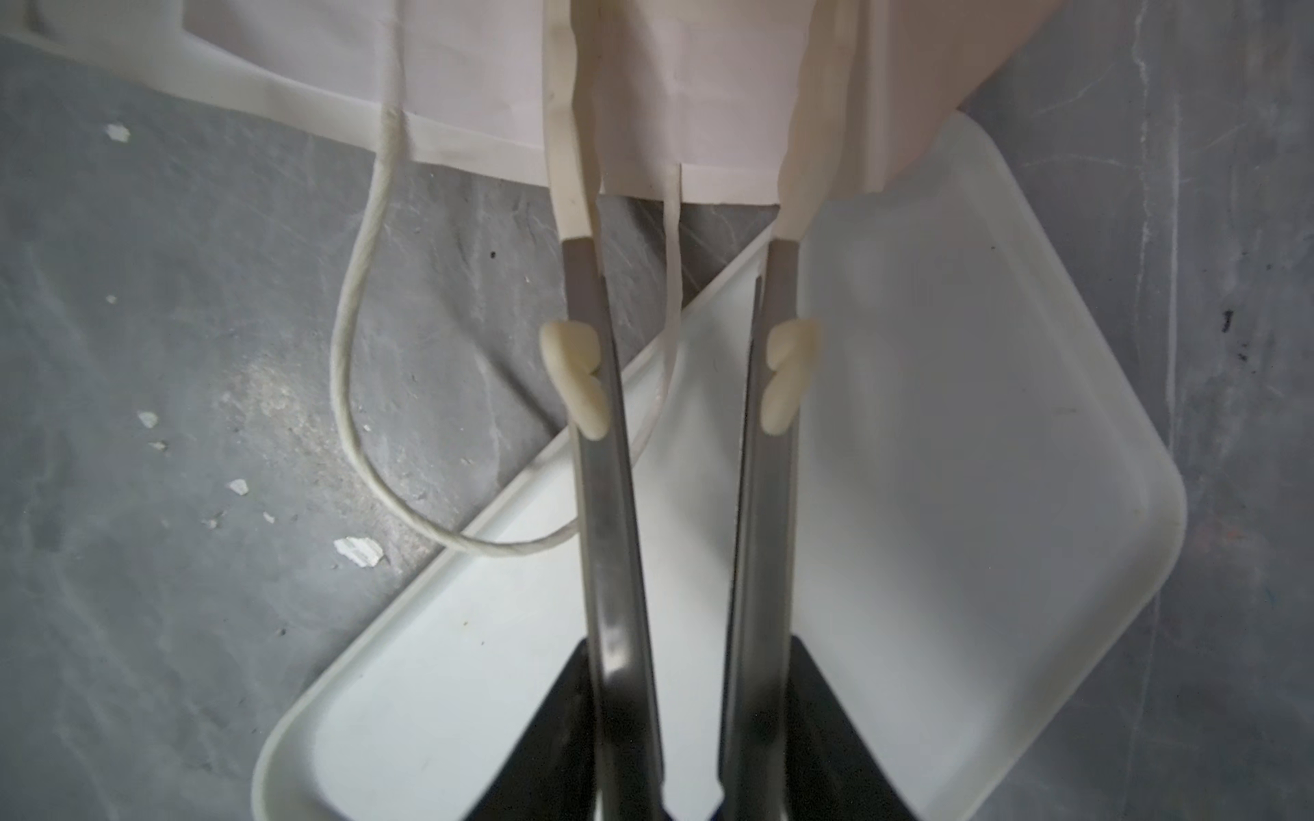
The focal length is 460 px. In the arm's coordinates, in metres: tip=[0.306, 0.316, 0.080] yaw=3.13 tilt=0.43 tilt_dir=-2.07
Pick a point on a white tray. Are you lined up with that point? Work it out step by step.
White tray: pixel (992, 505)
Spot straight below the gripper: (682, 659)
Offset right in the image ≈ 0.143 m
Offset up in the image ≈ 0.001 m
Image right, in the arm's axes = (cos(yaw), sin(yaw)) = (cos(3.13), sin(3.13)) = (-1.000, 0.012)
Image up, in the arm's axes = (-sin(yaw), cos(yaw)) = (-0.012, -1.000)
Move = offset right · image right + offset up · image up = 0.143 · (-1.000, 0.012) + 0.001 · (-0.012, -1.000) = (-0.143, 0.001) m
New position = tip + move = (0.306, 0.316) + (-0.143, 0.001) = (0.163, 0.317) m
Length of the move = √((-0.143)² + 0.001²) = 0.143 m
Lined up (within 0.02 m)? 0.143 ≥ 0.02, so no
